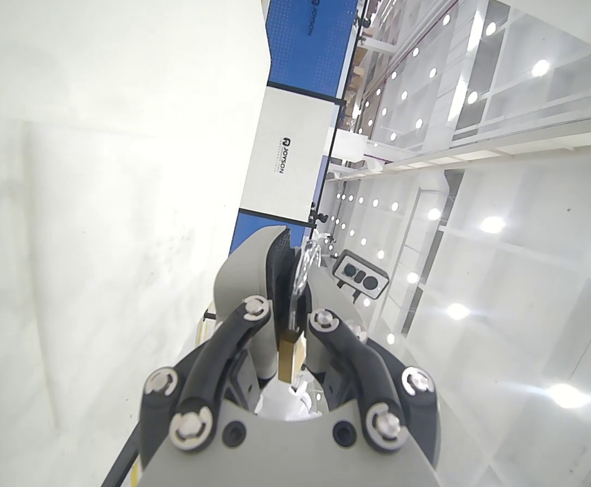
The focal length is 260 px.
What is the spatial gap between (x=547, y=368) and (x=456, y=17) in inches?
345.29

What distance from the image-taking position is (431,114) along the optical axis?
25.939ft

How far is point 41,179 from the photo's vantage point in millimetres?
114

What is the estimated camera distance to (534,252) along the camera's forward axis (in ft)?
15.43

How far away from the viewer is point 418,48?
349.73 inches

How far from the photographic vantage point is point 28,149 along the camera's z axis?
104 millimetres

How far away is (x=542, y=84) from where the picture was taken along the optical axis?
4596mm

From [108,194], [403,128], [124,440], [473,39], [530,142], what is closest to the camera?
[108,194]

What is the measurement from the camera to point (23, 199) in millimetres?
107

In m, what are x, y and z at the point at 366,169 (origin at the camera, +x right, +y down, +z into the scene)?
(2.856, -2.973, 10.593)

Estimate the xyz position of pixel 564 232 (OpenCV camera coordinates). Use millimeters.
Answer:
(4604, -192, 4225)

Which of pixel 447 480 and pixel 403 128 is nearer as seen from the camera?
pixel 447 480

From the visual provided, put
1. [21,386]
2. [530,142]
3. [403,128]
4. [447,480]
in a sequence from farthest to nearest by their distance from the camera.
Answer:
[403,128] → [447,480] → [530,142] → [21,386]

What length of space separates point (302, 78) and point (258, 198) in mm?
1314

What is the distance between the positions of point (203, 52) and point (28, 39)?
0.19 metres

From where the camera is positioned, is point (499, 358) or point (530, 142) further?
point (499, 358)

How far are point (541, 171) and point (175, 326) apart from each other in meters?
6.79

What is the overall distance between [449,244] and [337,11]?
20.379 feet

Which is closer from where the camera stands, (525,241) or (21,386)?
(21,386)

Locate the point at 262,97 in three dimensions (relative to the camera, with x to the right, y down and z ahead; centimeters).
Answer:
(-7.7, -33.6, 60.8)

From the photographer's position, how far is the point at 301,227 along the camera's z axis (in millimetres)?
3099

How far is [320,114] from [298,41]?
73.3 centimetres

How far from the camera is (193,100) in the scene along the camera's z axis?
0.25 m
